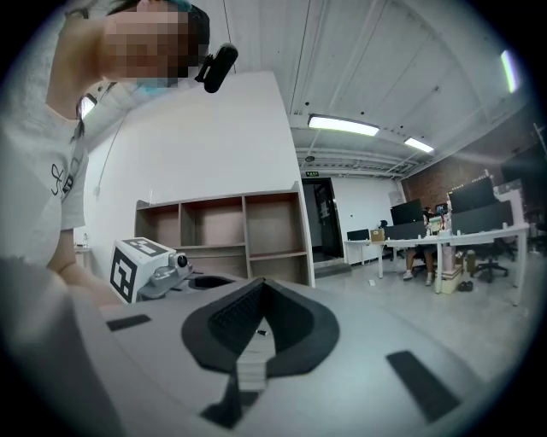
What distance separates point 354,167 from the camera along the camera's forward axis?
315.1cm

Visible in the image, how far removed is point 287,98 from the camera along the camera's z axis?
4.536ft

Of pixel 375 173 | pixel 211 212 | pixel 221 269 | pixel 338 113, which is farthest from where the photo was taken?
pixel 375 173

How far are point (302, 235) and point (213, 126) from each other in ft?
3.141

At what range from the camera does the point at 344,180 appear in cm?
342.3

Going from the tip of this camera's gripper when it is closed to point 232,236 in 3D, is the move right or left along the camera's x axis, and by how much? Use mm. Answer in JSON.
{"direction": "left", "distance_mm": 178}

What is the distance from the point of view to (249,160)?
0.746 metres

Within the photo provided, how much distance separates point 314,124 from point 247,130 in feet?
3.718

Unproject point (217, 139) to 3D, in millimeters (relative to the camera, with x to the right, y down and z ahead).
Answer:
(-346, -538, 770)

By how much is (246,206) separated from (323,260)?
3.021 meters

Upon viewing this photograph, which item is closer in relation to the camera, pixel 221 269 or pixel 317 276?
pixel 221 269

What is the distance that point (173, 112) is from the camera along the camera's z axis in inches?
32.68

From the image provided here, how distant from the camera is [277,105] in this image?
84.6 centimetres

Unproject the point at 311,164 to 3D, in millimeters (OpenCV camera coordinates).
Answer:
(1121, -1406, 3125)

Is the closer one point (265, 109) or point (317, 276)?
point (265, 109)

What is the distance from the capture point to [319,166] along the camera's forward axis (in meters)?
3.202

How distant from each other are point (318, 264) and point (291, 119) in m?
3.080

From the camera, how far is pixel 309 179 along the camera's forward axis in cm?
362.6

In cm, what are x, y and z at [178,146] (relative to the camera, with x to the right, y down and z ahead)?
(-65.6, -52.5, 75.9)

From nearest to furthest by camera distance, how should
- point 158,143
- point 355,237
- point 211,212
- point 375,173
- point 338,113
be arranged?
point 211,212 < point 158,143 < point 338,113 < point 355,237 < point 375,173

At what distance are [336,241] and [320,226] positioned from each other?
2.445 ft

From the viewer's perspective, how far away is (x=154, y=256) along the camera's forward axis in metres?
0.131

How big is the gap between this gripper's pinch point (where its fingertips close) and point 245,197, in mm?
496

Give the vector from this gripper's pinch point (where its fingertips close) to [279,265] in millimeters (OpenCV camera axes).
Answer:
(62, 191, 533)

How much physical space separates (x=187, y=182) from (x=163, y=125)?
2.429 ft

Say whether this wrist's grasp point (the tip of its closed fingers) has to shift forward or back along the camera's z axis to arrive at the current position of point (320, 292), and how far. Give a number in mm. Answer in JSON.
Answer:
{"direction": "back", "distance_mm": 29}

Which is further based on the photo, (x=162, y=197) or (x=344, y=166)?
(x=344, y=166)
